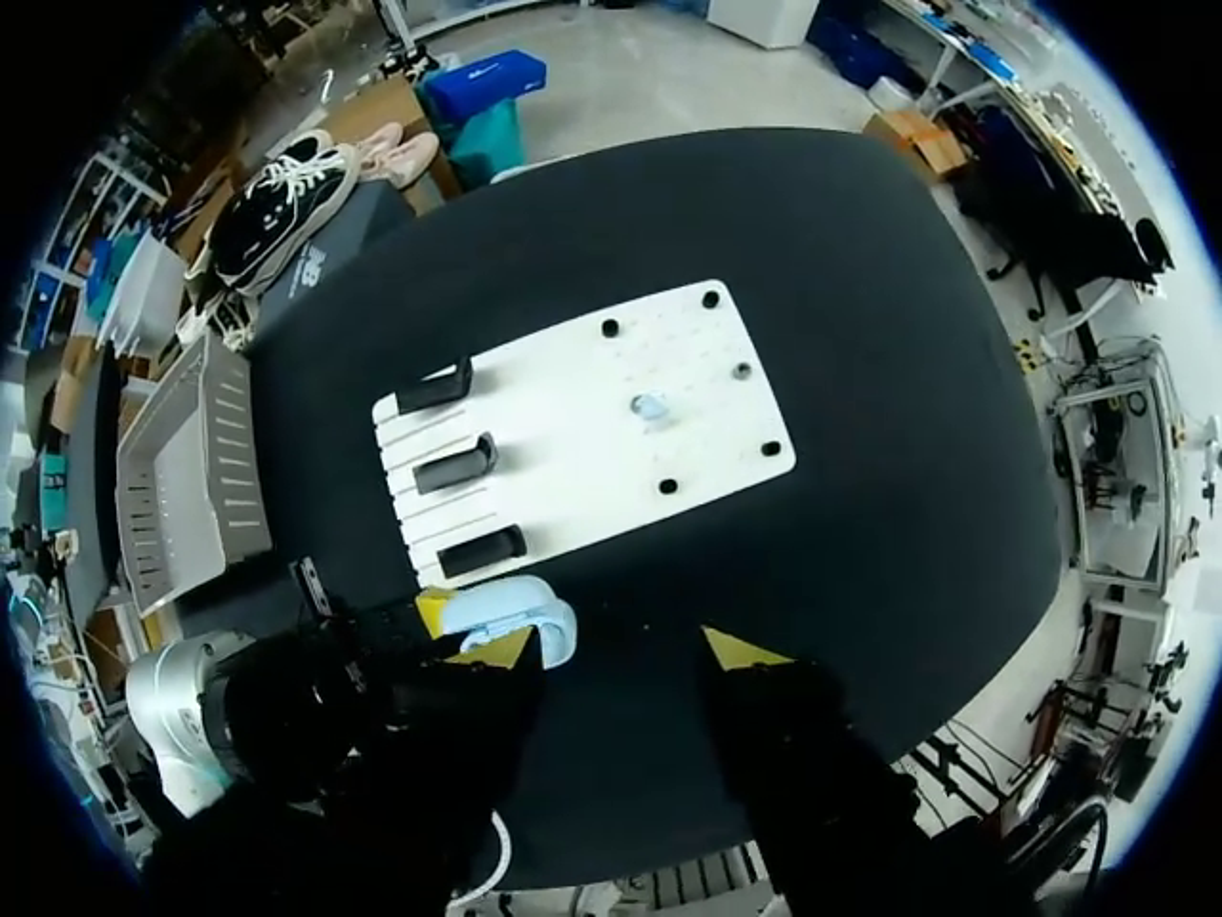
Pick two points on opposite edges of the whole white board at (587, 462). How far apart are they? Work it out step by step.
True span ≈ 16.0 cm
Edge pixels: (541, 329), (613, 535)
Apparent span = √((613 - 541)² + (535 - 329)²) = 218 px
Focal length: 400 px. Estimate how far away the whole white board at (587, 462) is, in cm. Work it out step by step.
Depth = focal length × true span / apparent span = 400 × 16.0 / 218 = 29.4 cm
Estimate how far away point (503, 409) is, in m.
0.280
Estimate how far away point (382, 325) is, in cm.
29.1
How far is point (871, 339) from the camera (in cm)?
29.2
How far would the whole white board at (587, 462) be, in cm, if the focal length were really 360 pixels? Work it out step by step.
Depth = focal length × true span / apparent span = 360 × 16.0 / 218 = 26.4 cm
